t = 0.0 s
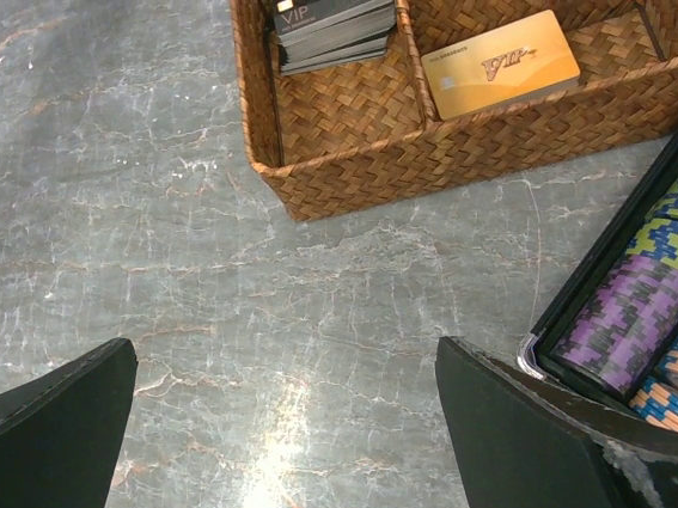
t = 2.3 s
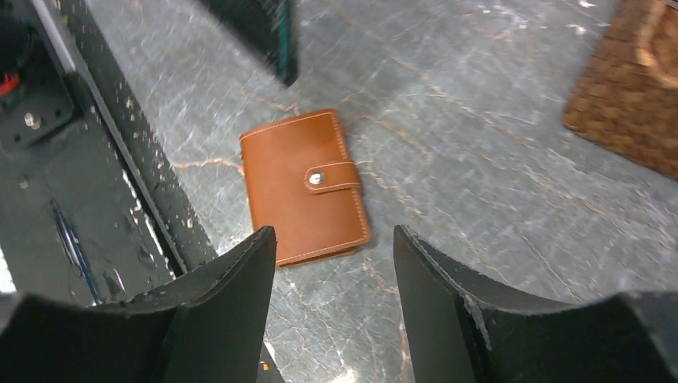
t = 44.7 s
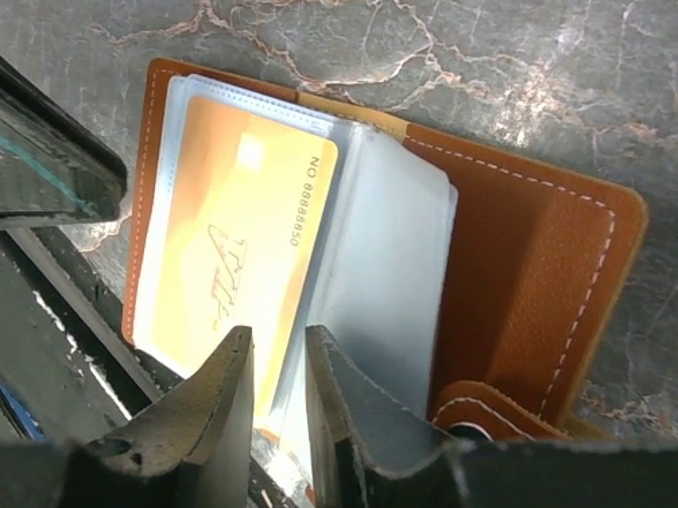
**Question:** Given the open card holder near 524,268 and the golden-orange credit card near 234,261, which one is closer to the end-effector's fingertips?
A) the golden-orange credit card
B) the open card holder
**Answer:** A

